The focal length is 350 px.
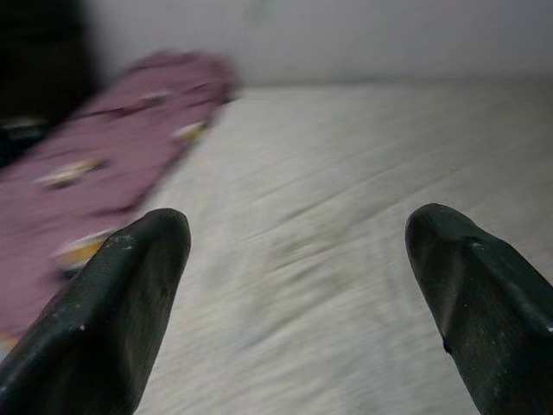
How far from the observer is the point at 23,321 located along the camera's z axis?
1.582ft

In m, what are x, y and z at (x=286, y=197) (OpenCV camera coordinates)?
(0.017, -0.023, 0.712)

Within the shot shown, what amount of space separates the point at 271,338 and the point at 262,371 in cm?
4.5

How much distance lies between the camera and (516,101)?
3.368 ft

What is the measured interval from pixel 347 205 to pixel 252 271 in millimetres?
236

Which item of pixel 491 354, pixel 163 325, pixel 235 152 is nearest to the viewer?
pixel 491 354

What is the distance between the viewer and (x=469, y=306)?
72mm

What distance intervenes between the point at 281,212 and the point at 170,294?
582 mm

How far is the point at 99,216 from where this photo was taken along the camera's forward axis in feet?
2.201

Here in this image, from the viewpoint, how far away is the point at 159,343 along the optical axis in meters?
0.085

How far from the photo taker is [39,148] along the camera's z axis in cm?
94.8

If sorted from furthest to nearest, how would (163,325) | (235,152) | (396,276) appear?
(235,152)
(396,276)
(163,325)

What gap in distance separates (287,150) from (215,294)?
0.463 m

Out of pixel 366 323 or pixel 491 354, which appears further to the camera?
pixel 366 323

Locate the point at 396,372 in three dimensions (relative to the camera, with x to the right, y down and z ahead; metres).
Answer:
(0.135, 0.187, 0.402)

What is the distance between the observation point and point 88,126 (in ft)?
3.316

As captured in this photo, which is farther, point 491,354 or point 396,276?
point 396,276

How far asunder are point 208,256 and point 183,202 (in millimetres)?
186

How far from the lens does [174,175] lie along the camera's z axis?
825 mm

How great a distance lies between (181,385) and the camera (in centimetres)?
41.1

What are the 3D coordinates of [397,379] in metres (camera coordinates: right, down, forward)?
(0.134, 0.192, 0.394)

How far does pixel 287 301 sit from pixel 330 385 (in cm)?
13.2

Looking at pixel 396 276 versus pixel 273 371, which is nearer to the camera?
pixel 273 371
